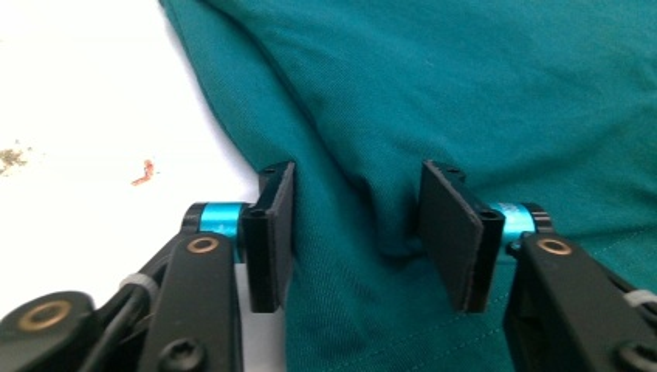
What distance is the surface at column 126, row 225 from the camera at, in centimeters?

10.8

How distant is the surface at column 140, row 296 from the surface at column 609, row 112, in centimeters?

17.2

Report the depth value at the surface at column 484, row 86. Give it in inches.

5.4

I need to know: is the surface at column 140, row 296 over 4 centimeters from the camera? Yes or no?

Yes

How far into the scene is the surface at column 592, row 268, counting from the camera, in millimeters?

64

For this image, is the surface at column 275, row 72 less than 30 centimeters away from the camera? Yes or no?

Yes

